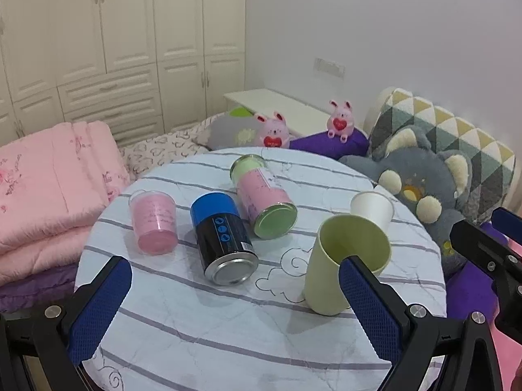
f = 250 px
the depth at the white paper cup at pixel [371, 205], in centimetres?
31.4 cm

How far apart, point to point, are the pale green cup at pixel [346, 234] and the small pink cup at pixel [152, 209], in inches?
9.5 in

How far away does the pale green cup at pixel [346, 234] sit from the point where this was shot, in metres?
0.253 m

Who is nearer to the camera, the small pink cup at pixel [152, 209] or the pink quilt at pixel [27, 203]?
the small pink cup

